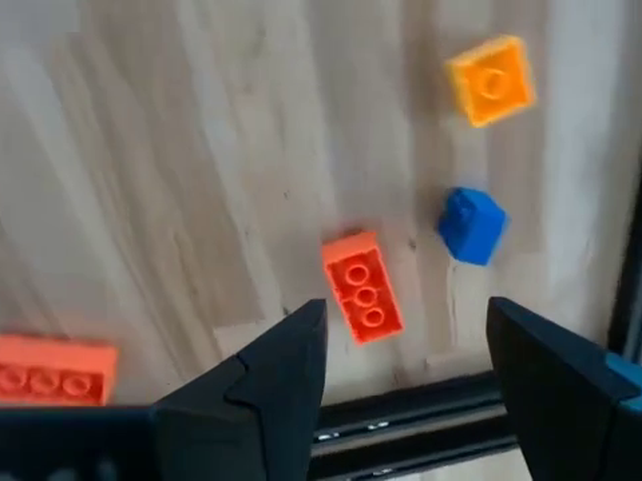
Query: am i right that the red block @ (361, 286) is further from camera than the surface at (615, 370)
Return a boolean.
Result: True
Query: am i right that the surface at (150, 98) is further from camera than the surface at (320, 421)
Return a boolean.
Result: False
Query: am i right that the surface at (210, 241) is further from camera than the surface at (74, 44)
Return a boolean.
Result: True
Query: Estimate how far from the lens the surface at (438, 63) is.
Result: 21 centimetres.
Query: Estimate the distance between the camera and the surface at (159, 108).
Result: 22 centimetres.
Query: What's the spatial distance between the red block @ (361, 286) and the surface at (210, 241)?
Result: 9 centimetres.
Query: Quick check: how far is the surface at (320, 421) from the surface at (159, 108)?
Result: 23 centimetres.
